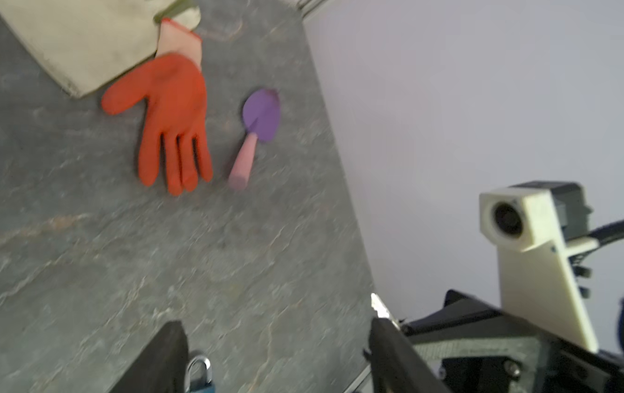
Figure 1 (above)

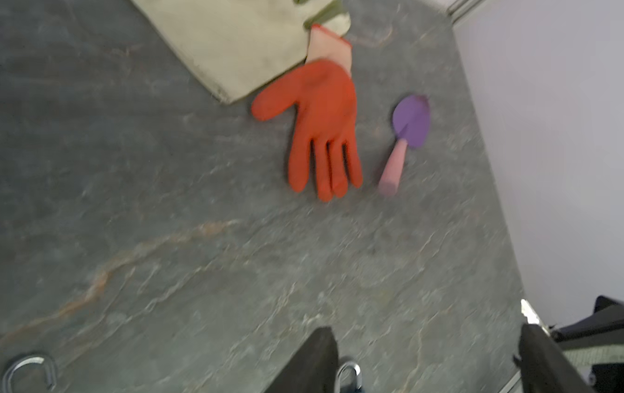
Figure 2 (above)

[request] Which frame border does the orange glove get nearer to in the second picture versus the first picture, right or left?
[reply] right
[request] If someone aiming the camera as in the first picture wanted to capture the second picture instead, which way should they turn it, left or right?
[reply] left
